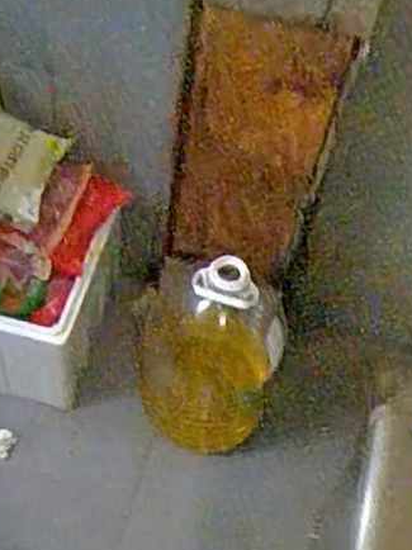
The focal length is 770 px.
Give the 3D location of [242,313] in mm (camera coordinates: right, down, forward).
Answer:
(70, 74, 1478)

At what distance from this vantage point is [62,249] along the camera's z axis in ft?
5.01

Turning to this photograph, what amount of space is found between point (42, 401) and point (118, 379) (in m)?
0.18

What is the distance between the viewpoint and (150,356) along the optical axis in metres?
1.56

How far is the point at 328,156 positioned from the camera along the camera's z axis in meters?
1.31

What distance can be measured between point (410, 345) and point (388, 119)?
1.766 feet

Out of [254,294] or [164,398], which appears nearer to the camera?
[254,294]

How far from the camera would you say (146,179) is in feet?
4.88

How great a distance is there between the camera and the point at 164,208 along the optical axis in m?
1.51

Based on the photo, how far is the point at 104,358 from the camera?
1.58 metres

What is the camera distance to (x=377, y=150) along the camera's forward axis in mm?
1302

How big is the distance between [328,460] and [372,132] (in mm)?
669

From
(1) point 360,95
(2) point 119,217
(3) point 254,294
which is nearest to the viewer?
(1) point 360,95

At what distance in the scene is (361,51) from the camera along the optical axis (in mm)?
1126

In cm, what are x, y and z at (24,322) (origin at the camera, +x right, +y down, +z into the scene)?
(-36.3, 9.4, 151.9)

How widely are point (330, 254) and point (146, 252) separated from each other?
35.8 centimetres

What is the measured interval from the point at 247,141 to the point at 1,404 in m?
0.79

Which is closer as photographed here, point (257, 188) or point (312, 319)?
point (257, 188)

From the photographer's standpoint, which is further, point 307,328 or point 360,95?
point 307,328

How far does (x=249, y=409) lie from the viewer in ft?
5.18

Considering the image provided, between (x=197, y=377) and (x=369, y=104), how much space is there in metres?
0.63

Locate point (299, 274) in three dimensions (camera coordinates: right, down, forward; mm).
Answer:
(181, 0, 1508)

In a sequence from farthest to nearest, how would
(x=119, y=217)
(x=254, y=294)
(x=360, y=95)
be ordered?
1. (x=119, y=217)
2. (x=254, y=294)
3. (x=360, y=95)
